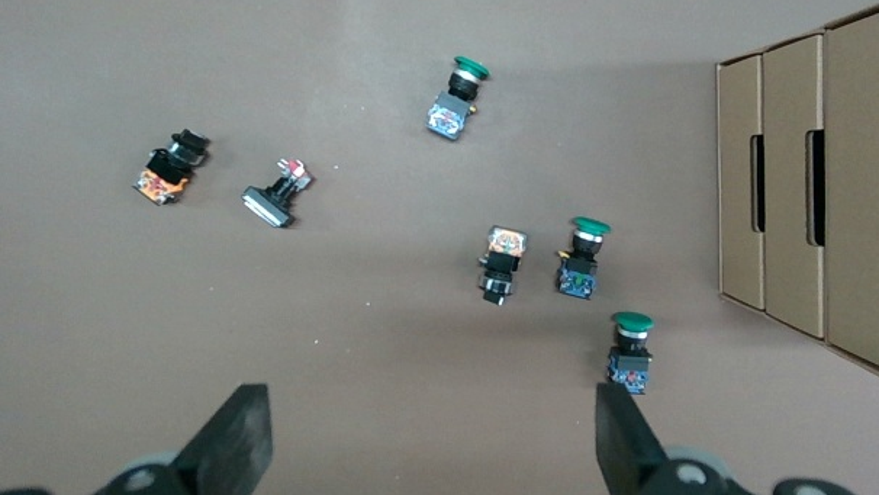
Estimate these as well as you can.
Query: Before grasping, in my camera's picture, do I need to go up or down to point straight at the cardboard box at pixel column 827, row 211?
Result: It's up.
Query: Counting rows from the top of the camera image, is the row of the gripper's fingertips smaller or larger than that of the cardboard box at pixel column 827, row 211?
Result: The row number is larger for the gripper's fingertips.
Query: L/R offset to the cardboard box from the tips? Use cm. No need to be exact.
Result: Roughly 28 cm right for the cardboard box.
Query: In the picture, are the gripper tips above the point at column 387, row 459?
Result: Yes.
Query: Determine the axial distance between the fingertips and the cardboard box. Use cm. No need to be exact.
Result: It's 25 cm.
